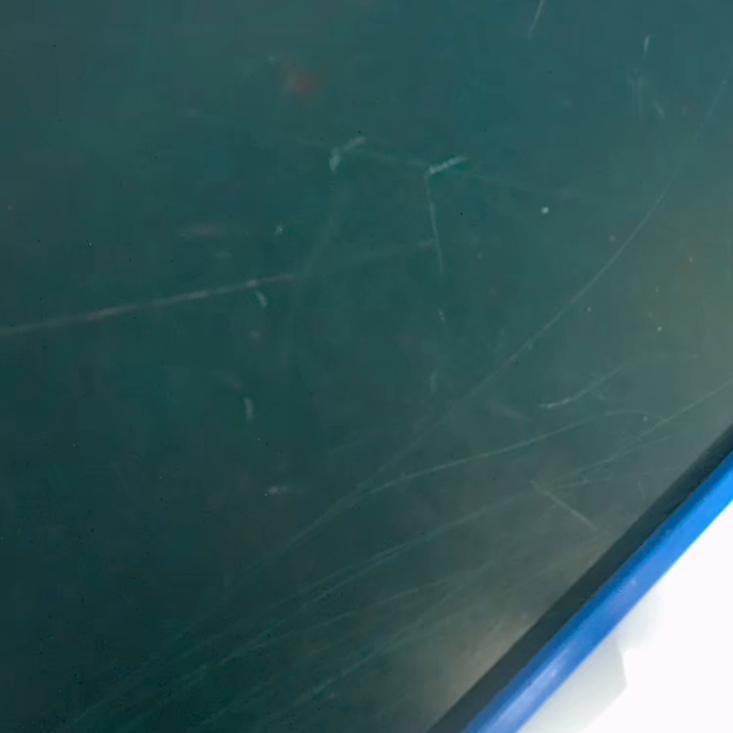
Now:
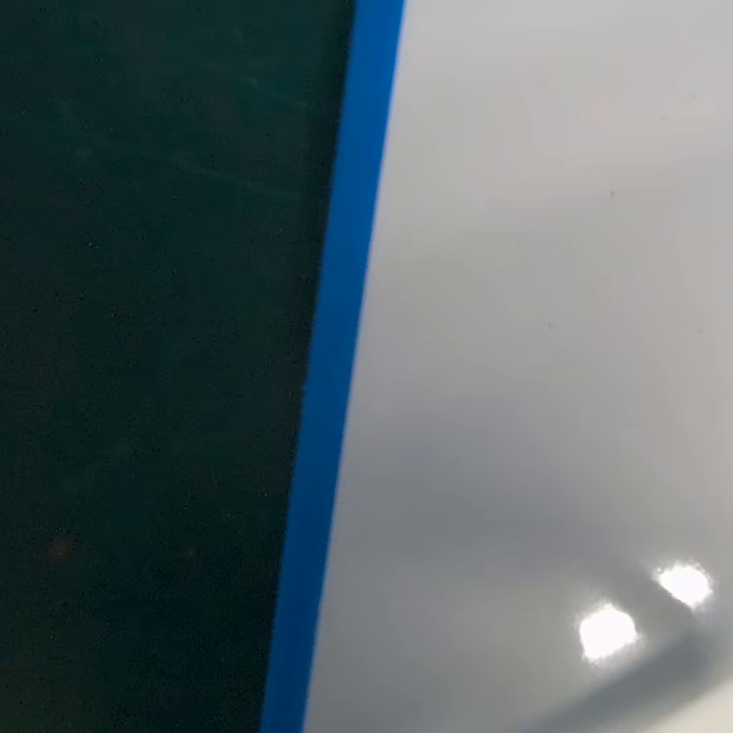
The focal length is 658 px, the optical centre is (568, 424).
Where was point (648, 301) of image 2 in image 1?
out of view
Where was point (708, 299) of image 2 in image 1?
out of view
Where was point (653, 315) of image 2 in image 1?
out of view
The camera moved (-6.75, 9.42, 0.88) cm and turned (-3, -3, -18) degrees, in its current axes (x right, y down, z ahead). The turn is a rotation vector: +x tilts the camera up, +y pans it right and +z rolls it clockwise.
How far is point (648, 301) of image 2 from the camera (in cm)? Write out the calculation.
Same point in image 1: out of view, so can't triangulate
Estimated depth ~ 10.1 cm
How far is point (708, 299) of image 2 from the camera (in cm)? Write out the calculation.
Same point in image 1: out of view, so can't triangulate
Estimated depth ~ 10.3 cm
